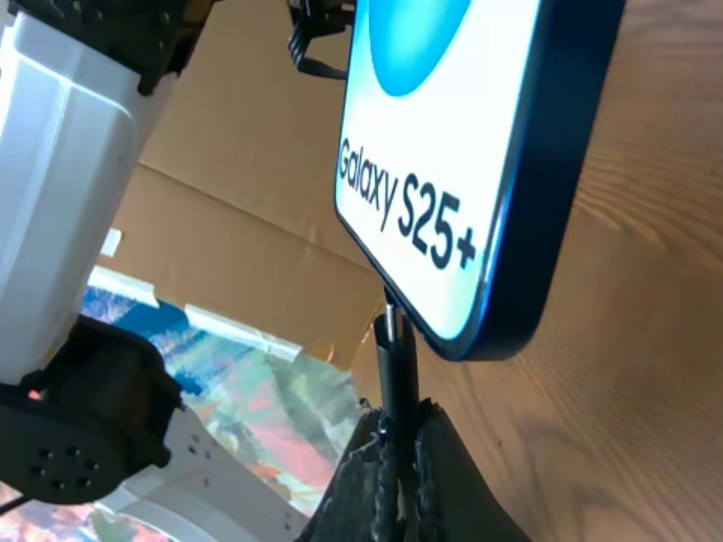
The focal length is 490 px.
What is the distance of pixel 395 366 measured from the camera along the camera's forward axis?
8.5 centimetres

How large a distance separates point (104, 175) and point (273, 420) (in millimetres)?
927

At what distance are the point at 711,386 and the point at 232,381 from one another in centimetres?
88.6

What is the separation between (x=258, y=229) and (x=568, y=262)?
59.3cm

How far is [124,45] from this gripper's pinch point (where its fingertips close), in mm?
194

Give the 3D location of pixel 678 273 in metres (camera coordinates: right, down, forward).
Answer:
(0.267, 0.002, 0.394)

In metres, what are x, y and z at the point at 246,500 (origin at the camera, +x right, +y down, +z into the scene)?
(-0.084, 0.169, 0.364)

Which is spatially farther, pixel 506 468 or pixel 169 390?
pixel 506 468

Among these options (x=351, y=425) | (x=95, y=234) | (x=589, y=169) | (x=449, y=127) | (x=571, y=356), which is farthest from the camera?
(x=351, y=425)

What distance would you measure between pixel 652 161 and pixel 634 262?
11.3cm

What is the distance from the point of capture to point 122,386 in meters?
0.303

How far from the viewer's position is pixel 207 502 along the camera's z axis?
1.108 ft

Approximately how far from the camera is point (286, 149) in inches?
35.29

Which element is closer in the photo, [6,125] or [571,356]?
[6,125]

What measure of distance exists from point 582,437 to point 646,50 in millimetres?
455

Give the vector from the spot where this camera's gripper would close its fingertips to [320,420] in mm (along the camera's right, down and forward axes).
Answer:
(-96, 298, 997)

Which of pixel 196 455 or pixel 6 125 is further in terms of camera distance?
pixel 196 455

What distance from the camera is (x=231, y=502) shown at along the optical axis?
35.2 cm

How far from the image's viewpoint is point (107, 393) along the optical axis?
0.294m

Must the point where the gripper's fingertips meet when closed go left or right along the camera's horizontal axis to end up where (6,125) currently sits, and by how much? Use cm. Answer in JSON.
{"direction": "left", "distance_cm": 15.4}

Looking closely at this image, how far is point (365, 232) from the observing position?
94 mm

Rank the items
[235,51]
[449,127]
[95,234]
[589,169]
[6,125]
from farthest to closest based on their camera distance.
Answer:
[235,51], [589,169], [95,234], [6,125], [449,127]

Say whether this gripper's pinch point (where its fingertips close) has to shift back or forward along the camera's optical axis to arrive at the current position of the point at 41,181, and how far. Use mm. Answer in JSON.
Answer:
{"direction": "forward", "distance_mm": 130}

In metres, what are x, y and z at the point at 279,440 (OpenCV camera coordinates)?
(-0.180, 0.375, 1.094)

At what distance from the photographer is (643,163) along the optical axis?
1.589 ft

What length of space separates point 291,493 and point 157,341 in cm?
46.7

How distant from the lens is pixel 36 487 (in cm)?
27.1
